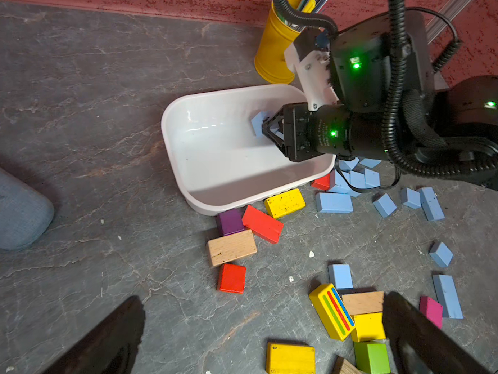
A horizontal scan of the image sees the red block at 231,275 before the blue block at 447,297. At which edge, right or left, does the scan finish?
right
If the blue block at 447,297 and the wooden block at 236,245 were packed into a tray keeping their left-to-right order from the photo, which end would the blue block at 447,297 go in, left or right?
right
